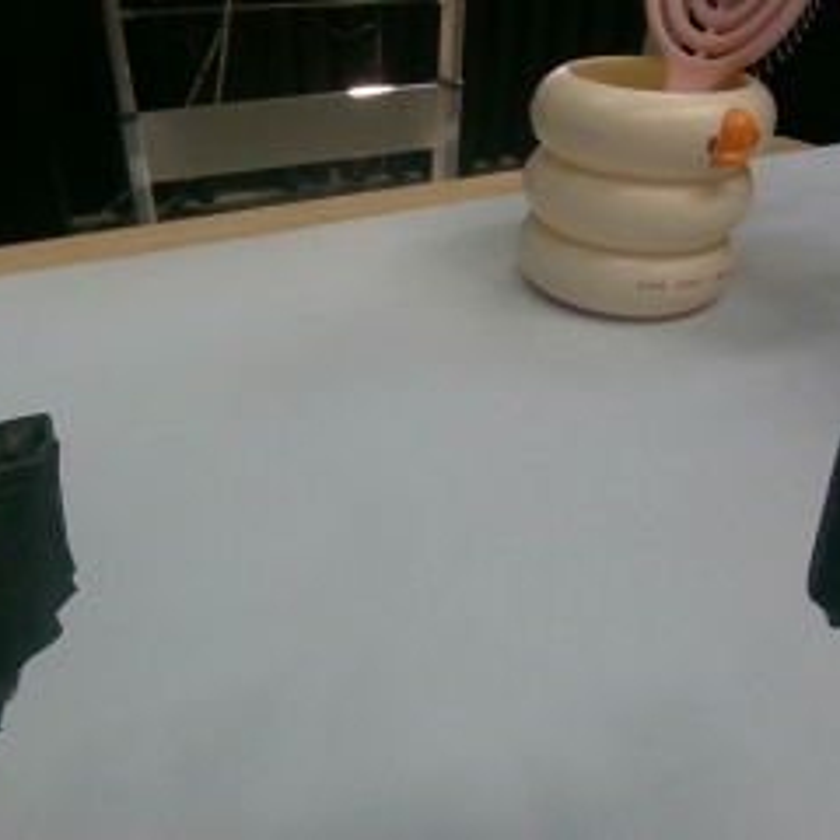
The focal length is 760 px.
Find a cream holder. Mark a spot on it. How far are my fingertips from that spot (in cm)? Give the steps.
Where the fingertips would meet: pixel (432, 471), depth ~ 11.4 cm
Cream holder: pixel (638, 176), depth ~ 31.3 cm
Ahead = object depth - fingertip depth = 31.3 - 11.4 = 19.9 cm
Right of the fingertips ~ 10.2 cm
Down from the fingertips ~ -10.9 cm
Total distance = sqrt(ahead**2 + right**2 + down**2) = sqrt(19.9**2 + 10.2**2 + (-10.9)**2) = 24.9 cm
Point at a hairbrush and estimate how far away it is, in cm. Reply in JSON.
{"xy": [715, 36], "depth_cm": 30.6}
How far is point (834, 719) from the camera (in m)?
0.184
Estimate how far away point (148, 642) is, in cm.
20.3
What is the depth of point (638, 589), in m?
0.218
